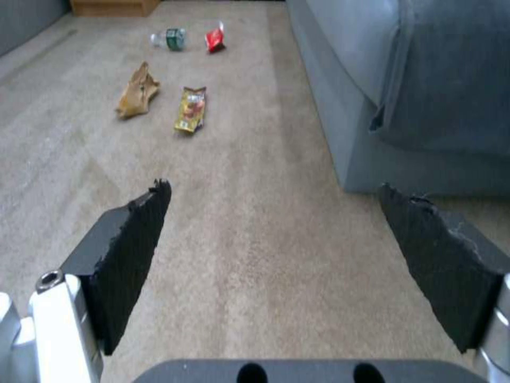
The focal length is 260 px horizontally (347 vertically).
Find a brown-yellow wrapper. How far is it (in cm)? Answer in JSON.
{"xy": [191, 108], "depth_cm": 79.2}
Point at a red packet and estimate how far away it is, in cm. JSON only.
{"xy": [214, 38], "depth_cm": 111.1}
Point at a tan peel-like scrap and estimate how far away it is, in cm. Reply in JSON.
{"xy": [136, 97], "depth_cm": 78.3}
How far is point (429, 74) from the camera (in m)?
0.375
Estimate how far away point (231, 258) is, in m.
0.469
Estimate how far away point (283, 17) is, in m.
1.478
